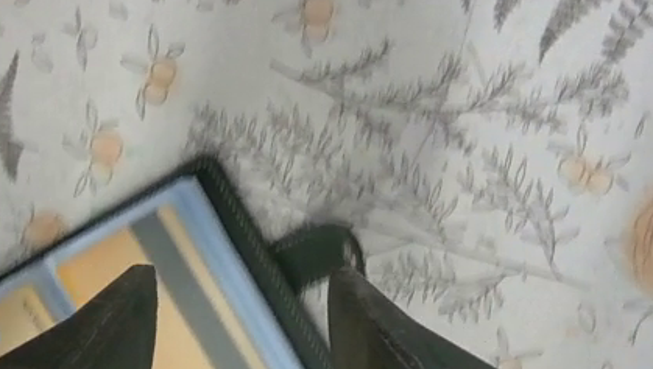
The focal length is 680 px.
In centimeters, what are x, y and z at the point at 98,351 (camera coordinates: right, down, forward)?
(-3.2, 2.3, 9.1)

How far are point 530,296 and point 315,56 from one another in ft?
0.383

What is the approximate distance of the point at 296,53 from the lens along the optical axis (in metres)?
0.244

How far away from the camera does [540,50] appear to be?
0.792ft

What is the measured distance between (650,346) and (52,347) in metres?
0.227

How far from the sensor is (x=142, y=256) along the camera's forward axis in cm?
24.3

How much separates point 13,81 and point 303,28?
0.114m

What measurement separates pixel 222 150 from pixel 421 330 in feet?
0.516

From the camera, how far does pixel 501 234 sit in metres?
0.251

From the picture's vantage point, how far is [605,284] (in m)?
0.252

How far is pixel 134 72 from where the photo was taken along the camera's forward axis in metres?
0.247

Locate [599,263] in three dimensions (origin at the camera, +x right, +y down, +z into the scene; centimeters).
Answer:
(9.6, 2.8, 25.1)

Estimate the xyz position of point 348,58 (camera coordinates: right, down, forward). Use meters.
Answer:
(0.007, -0.045, 0.244)

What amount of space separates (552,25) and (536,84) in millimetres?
20

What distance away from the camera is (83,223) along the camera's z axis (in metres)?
0.256

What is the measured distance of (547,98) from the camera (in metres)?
0.244

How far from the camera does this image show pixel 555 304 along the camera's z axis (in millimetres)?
254

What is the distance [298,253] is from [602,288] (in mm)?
109
